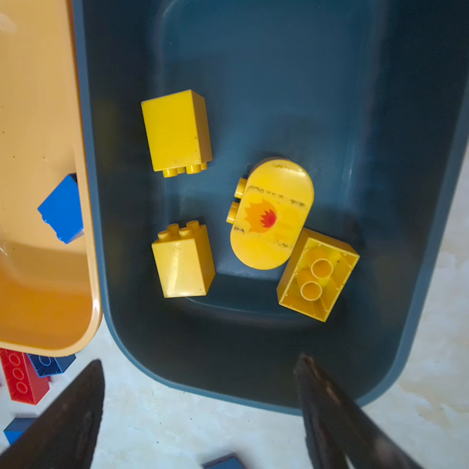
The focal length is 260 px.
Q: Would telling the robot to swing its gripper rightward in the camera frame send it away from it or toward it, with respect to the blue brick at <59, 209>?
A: away from it
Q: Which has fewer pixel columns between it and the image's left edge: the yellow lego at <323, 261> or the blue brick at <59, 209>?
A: the blue brick
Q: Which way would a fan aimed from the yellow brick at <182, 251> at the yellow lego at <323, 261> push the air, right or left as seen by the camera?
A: right
